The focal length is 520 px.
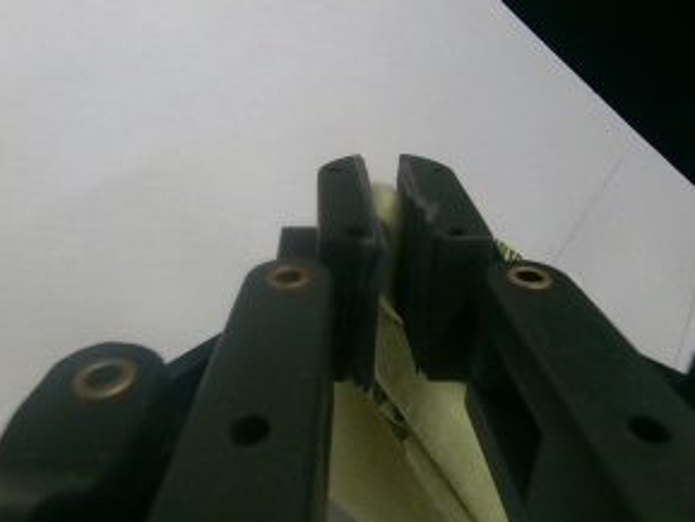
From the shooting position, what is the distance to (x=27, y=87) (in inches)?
8.03

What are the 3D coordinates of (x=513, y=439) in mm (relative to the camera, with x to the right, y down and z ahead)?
(24, 26, 77)

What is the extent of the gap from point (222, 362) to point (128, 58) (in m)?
0.217

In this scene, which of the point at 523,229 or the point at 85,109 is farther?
the point at 523,229

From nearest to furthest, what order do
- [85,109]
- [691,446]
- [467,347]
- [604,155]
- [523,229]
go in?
1. [691,446]
2. [467,347]
3. [85,109]
4. [523,229]
5. [604,155]

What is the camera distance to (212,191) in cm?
22.0

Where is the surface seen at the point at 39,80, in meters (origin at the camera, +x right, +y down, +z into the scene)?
(-0.125, -0.073, 0.208)

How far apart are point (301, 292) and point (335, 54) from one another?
0.855ft

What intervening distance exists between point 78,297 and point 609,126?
40.7 cm

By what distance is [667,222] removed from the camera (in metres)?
0.382

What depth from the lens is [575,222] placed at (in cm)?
33.1

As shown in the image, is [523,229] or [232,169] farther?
[523,229]

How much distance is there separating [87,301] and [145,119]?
0.088 m

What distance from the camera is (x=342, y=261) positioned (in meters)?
0.090

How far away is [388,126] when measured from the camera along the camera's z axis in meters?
0.295

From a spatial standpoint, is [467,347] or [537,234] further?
[537,234]

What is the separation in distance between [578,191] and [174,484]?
1.158 ft

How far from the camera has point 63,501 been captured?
4.5 centimetres

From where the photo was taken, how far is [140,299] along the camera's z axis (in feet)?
0.604

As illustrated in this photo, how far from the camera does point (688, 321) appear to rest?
331 mm

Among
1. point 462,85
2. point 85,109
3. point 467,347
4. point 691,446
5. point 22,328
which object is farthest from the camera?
point 462,85

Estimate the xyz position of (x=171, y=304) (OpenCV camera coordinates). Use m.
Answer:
(-0.064, 0.016, 0.189)

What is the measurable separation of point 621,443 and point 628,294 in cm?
30.1
